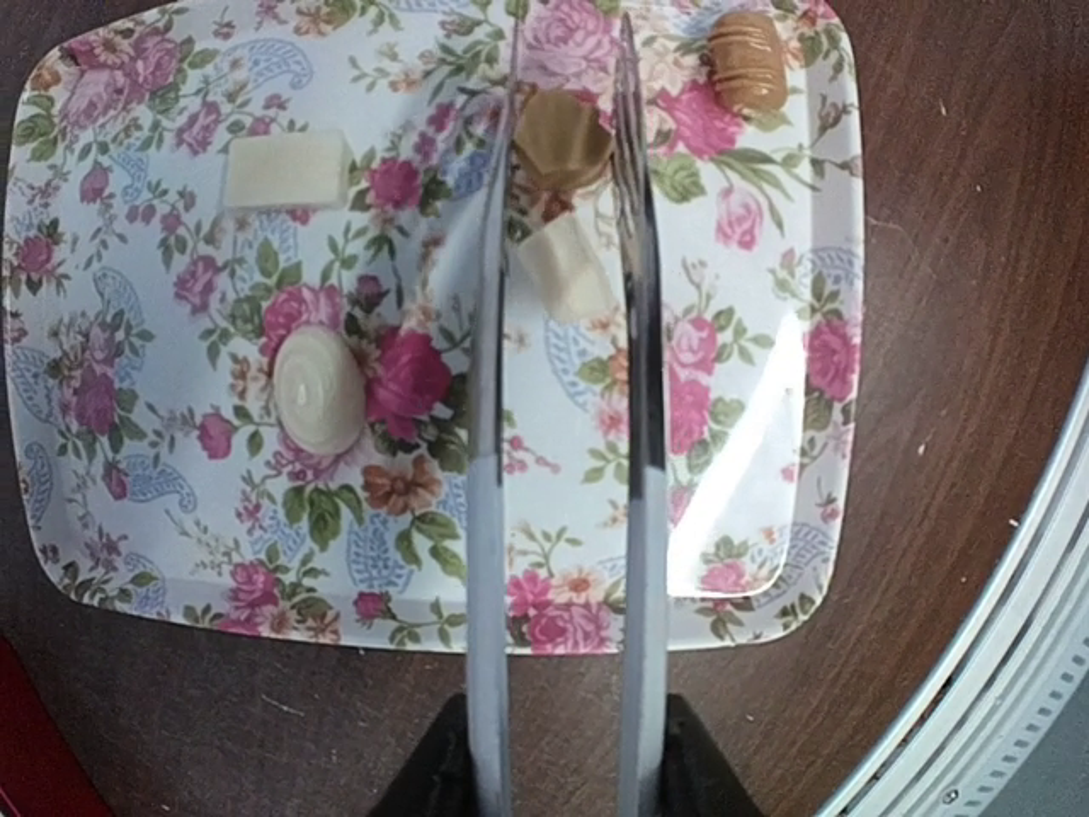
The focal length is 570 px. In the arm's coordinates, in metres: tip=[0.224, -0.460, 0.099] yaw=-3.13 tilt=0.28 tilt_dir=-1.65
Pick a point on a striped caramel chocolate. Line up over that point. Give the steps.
Striped caramel chocolate: pixel (746, 62)
Spot straight below the gripper: (558, 557)
Gap right in the image: about 0.052 m
Gap up in the image: about 0.148 m
Image right, in the arm's axes = (cos(yaw), sin(yaw)) = (cos(-3.13), sin(-3.13)) = (-1.000, -0.012)
Image up, in the arm's axes = (-sin(yaw), cos(yaw)) = (0.012, -1.000)
Move = gap right * image right + gap up * image up = 0.052 * (-1.000, -0.012) + 0.148 * (0.012, -1.000) = (-0.050, -0.149) m
Goal = tip + move = (0.224, -0.460) + (-0.050, -0.149) = (0.174, -0.609) m
Length of the move = sqrt((-0.050)^2 + (-0.149)^2) = 0.157 m
Lined up already (within 0.02 m)? 0.157 >= 0.02, so no
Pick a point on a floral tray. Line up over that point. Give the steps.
Floral tray: pixel (749, 509)
Spot straight below the gripper: (558, 557)
Gap right in the image: about 0.061 m
Gap up in the image: about 0.014 m
Image right, in the arm's axes = (cos(yaw), sin(yaw)) = (cos(-3.13), sin(-3.13)) = (-1.000, -0.012)
Image up, in the arm's axes = (-sin(yaw), cos(yaw)) = (0.012, -1.000)
Move = gap right * image right + gap up * image up = 0.061 * (-1.000, -0.012) + 0.014 * (0.012, -1.000) = (-0.061, -0.015) m
Goal = tip + move = (0.224, -0.460) + (-0.061, -0.015) = (0.163, -0.475) m
Length of the move = sqrt((-0.061)^2 + (-0.015)^2) = 0.063 m
Lined up already (within 0.02 m)? 0.063 >= 0.02, so no
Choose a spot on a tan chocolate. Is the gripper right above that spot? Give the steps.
Tan chocolate: pixel (560, 138)
Spot straight below the gripper: (558, 557)
Gap right in the image: about -0.001 m
Gap up in the image: about 0.119 m
Image right, in the arm's axes = (cos(yaw), sin(yaw)) = (cos(-3.13), sin(-3.13)) = (-1.000, -0.012)
Image up, in the arm's axes = (-sin(yaw), cos(yaw)) = (0.012, -1.000)
Move = gap right * image right + gap up * image up = -0.001 * (-1.000, -0.012) + 0.119 * (0.012, -1.000) = (0.002, -0.119) m
Goal = tip + move = (0.224, -0.460) + (0.002, -0.119) = (0.226, -0.579) m
Length of the move = sqrt(0.002^2 + (-0.119)^2) = 0.119 m
Lined up (within 0.02 m)? 0.119 >= 0.02, so no
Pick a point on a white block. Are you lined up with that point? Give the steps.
White block: pixel (572, 273)
Spot straight below the gripper: (558, 557)
Gap right in the image: about 0.003 m
Gap up in the image: about 0.083 m
Image right, in the arm's axes = (cos(yaw), sin(yaw)) = (cos(-3.13), sin(-3.13)) = (-1.000, -0.012)
Image up, in the arm's axes = (-sin(yaw), cos(yaw)) = (0.012, -1.000)
Move = gap right * image right + gap up * image up = 0.003 * (-1.000, -0.012) + 0.083 * (0.012, -1.000) = (-0.002, -0.083) m
Goal = tip + move = (0.224, -0.460) + (-0.002, -0.083) = (0.222, -0.543) m
Length of the move = sqrt((-0.002)^2 + (-0.083)^2) = 0.083 m
Lined up (within 0.02 m)? 0.083 >= 0.02, so no
